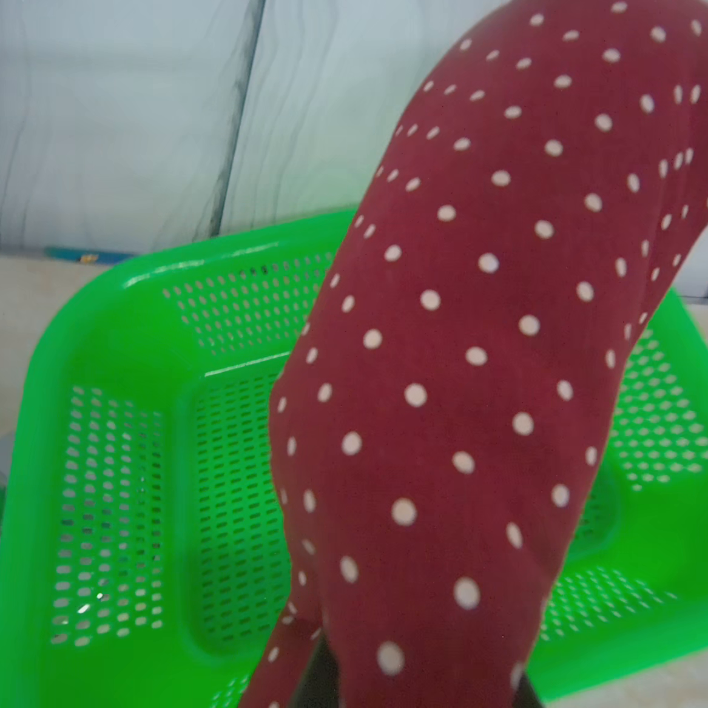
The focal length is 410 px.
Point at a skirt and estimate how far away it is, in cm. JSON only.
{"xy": [497, 295], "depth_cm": 8.0}
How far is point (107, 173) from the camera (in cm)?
32.5
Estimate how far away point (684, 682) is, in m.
0.24
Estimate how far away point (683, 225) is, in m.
0.12
